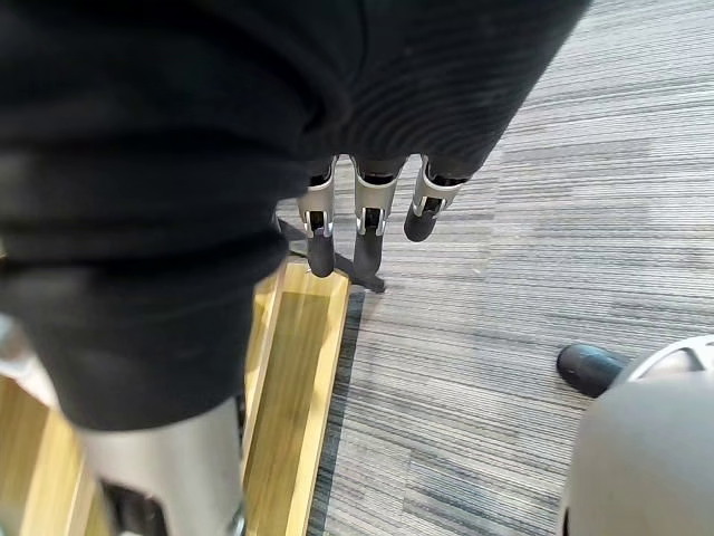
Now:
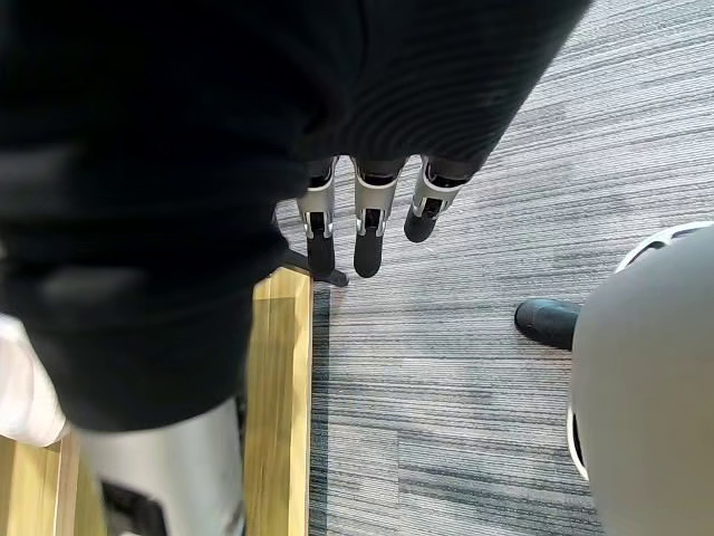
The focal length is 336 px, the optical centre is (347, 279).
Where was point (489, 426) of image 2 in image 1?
[508, 466]
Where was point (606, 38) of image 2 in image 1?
[707, 76]
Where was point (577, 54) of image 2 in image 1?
[672, 89]
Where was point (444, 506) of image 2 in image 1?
out of view
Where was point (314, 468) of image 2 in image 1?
[321, 467]
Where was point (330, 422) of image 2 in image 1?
[345, 426]
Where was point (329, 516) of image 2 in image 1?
[328, 518]
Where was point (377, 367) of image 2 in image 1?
[400, 381]
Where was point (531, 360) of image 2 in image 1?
[567, 407]
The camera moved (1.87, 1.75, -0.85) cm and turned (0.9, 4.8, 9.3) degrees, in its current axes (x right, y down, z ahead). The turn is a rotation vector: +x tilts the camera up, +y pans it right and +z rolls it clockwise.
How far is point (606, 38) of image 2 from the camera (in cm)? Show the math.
Match in image 1: (707, 76)
Lens distortion: too large to triangulate
Depth ≈ 50.0 cm
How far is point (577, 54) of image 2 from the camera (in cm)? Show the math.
Match in image 1: (672, 89)
Lens distortion: too large to triangulate
Depth ≈ 51.7 cm
